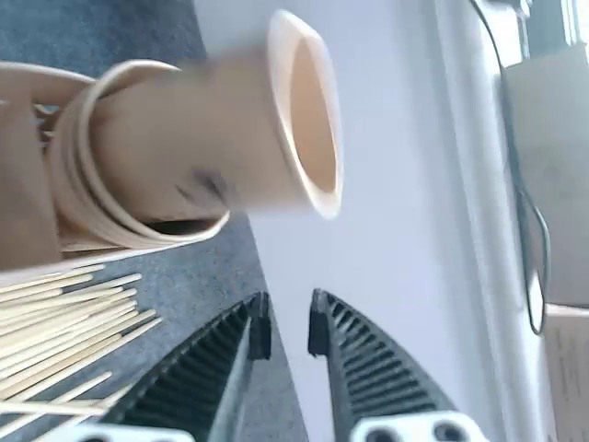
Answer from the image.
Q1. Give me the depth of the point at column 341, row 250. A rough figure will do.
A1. 16 inches

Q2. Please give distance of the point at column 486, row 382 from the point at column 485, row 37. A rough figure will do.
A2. 11 inches

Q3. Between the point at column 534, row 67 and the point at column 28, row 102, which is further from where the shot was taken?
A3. The point at column 534, row 67

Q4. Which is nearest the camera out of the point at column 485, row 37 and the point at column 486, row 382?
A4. The point at column 485, row 37

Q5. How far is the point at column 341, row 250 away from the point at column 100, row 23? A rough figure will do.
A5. 12 inches

